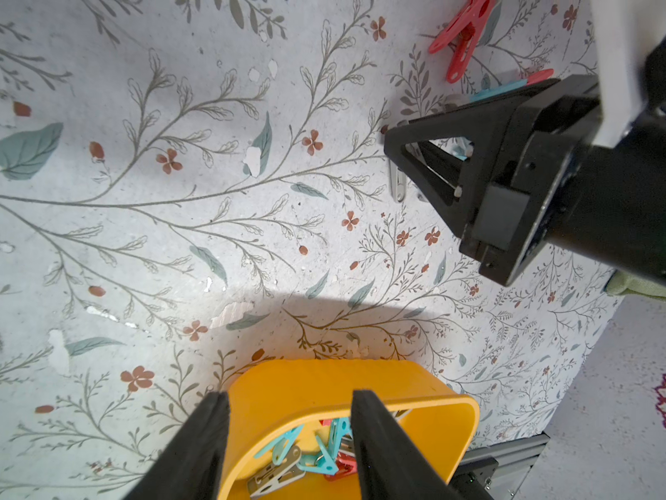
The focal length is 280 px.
Input: Compute the norm of the vector from the worktop at (133, 217) to the spot at (180, 293). [cm] Roughly is fine.
Output: 5 cm
Input: need distance the spot at (531, 418) to the spot at (12, 377)
[cm] Roughly is fine.
Output: 74 cm
Input: Roughly how far is the spot at (344, 145) from the spot at (166, 406) in the actual scene (cm)? Roughly is fine.
Output: 21 cm
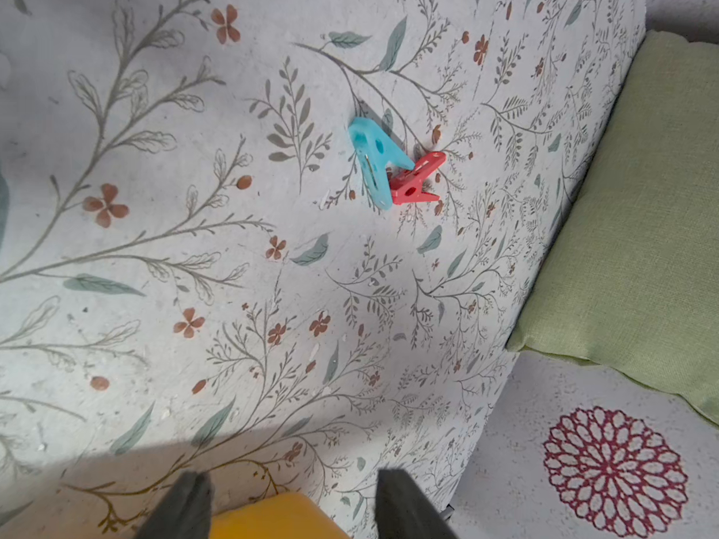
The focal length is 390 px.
Input: Compute the norm of the vector from the spot at (249, 474) to the spot at (616, 8). [cm] Roughly is fine.
Output: 54 cm
Input: need distance the spot at (143, 25) to the spot at (278, 255)
[cm] Roughly is fine.
Output: 11 cm
Input: Roughly how far is the spot at (583, 66) from the spot at (84, 237) in the actual scene (cm)? Roughly is fine.
Output: 48 cm
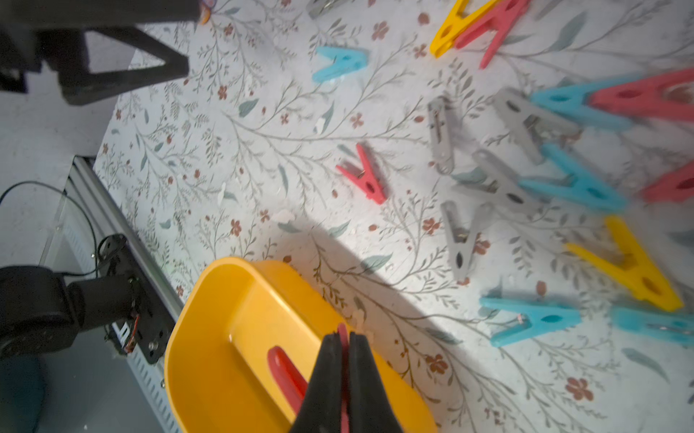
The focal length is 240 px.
Input: Compute the norm of the vector from the thin red plastic clothespin at (287, 371) to the spot at (413, 319). [cm] Roughly is fine.
Output: 15 cm
Input: need distance the spot at (499, 206) to the spot at (508, 238)
[cm] Roughly is fine.
Output: 2 cm
Input: Roughly how far is the spot at (455, 381) from the spot at (496, 258) in the actual scene (cm)? Roughly is fine.
Output: 10 cm
